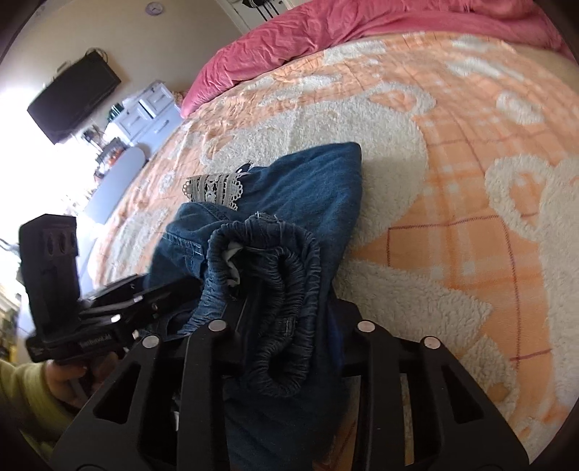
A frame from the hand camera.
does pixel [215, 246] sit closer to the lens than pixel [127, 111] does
yes

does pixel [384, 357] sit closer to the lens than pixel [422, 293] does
yes

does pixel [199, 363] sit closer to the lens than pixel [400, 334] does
yes

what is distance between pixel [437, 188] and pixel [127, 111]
about 174.0 cm

